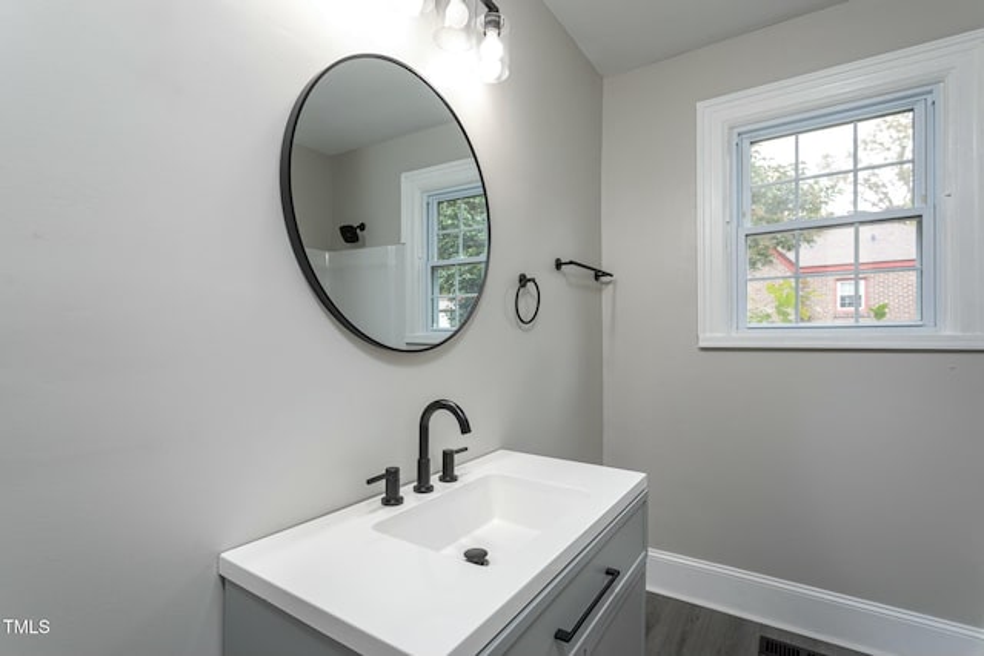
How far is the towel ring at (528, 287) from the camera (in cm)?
173.7
